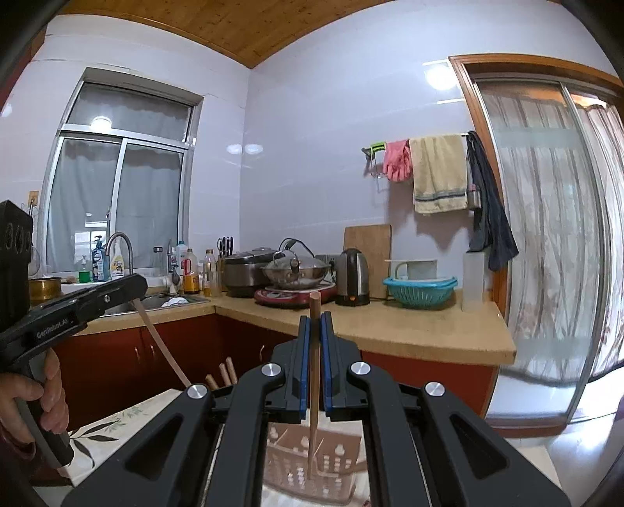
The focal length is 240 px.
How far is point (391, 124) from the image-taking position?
1059 mm

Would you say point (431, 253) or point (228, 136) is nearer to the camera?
point (431, 253)

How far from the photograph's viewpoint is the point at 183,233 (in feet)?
4.89

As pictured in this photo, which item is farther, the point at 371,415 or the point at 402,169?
the point at 402,169

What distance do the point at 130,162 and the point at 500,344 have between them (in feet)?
7.03

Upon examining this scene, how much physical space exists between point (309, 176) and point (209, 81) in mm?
1339

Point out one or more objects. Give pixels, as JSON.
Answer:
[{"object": "floral tablecloth", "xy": [113, 429]}]

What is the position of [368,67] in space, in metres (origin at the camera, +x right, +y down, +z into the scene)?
(0.336, -1.225, 1.096)

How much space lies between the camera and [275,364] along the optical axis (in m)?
0.08

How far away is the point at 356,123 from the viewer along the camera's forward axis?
1.18 metres

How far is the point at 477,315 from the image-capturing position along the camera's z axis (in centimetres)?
64.9

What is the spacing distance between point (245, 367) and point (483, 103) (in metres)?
1.68

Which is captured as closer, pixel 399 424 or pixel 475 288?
pixel 399 424

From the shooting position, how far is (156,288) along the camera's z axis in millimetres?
1219

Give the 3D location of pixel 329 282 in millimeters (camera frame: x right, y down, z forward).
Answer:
(70, 93, 1117)

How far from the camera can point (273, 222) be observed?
5.166ft

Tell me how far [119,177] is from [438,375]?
1.89m

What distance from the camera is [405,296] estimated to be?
2.739 feet
